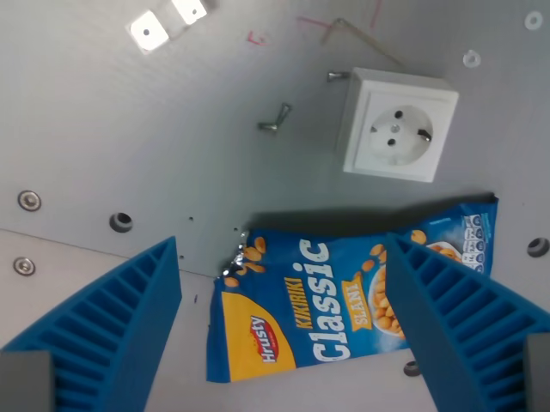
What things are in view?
Snack bag, power socket, screws, metal surface, gripper fingers
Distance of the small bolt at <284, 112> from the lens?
0.375 meters.
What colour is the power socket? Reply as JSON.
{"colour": "white"}
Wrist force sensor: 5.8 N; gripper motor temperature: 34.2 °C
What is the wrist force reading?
The wrist force sensor reads 5.8 N.
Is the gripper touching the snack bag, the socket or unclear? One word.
Unclear
